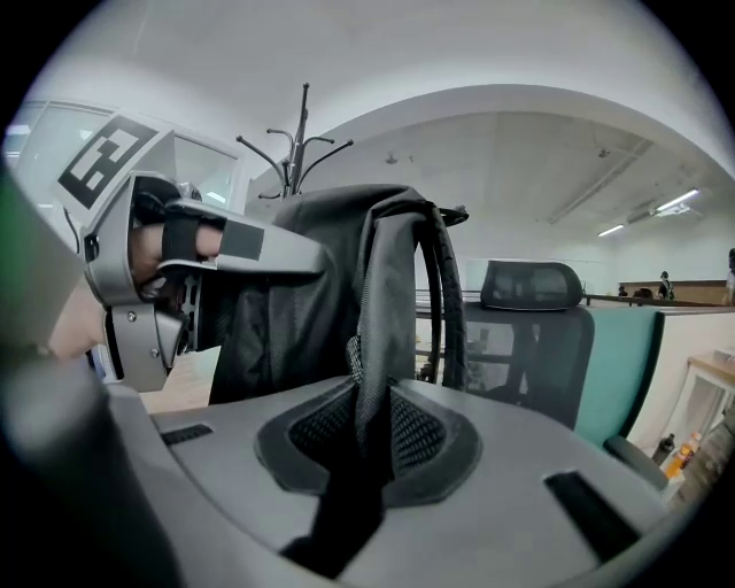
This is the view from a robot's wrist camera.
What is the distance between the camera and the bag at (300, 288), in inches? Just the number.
4.8
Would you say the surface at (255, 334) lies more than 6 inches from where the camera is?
no
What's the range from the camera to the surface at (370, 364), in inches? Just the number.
3.7
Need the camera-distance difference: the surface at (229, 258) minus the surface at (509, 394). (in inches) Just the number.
-12.2
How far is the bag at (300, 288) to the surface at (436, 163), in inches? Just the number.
144.1
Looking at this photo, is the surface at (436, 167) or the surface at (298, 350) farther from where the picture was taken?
surface at (436, 167)
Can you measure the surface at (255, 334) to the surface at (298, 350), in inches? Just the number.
1.4
